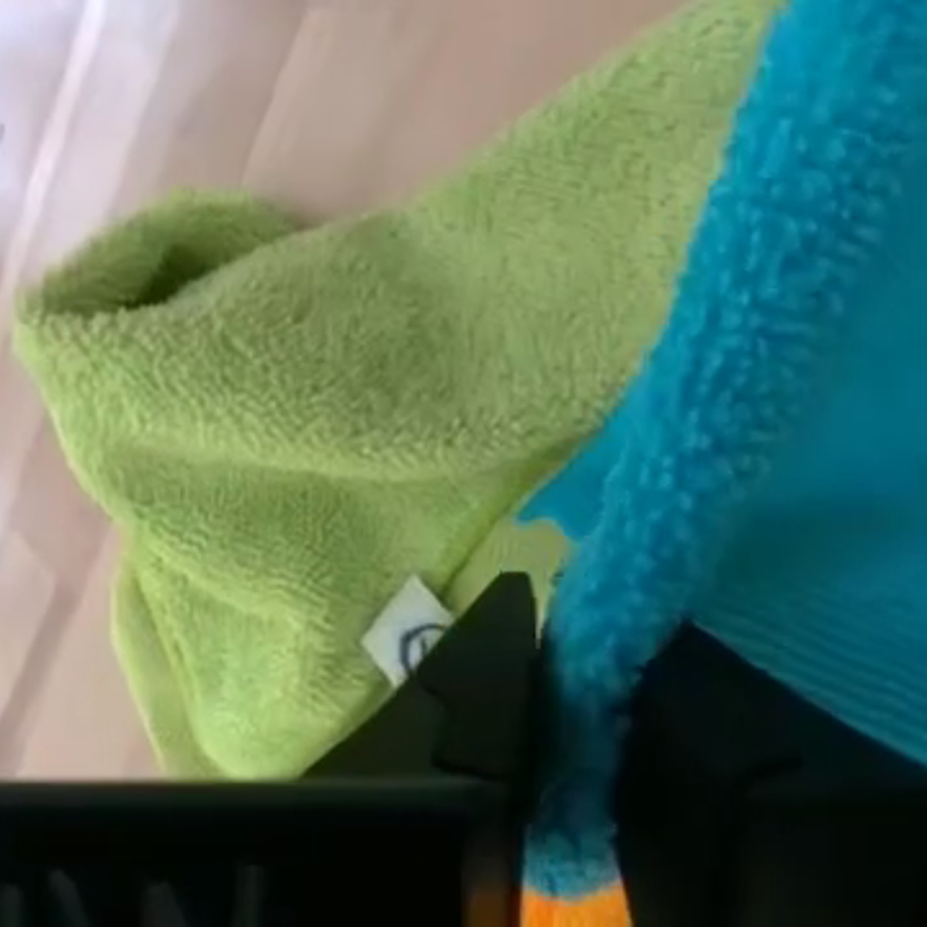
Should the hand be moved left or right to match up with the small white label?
Left, as far as I can tell.
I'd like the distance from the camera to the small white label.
Roughly 18.1 centimetres.
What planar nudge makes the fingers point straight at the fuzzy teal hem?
Needs 0.9 centimetres right and 2.3 centimetres up to point at the fuzzy teal hem.
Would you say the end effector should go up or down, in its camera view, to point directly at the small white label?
Head down to aim at the small white label.
